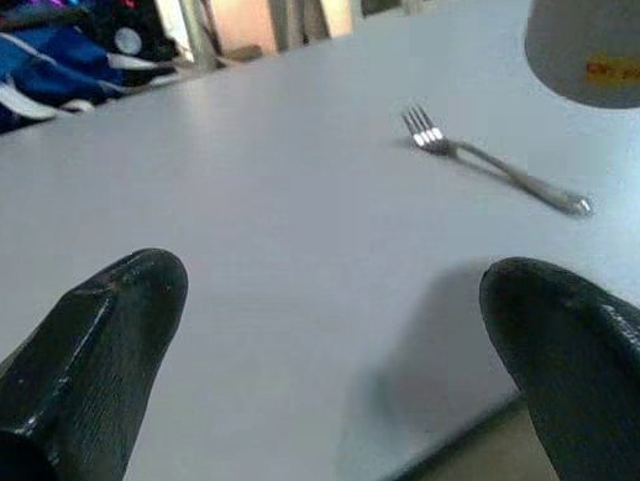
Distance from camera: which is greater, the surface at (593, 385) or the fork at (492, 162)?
The fork at (492, 162).
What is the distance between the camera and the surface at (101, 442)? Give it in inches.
3 in.
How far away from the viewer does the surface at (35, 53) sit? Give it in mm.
791 mm.
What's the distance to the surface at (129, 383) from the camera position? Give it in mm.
77 mm.
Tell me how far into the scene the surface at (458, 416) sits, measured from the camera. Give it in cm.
20 cm.
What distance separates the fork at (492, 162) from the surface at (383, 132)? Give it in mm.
112 mm.
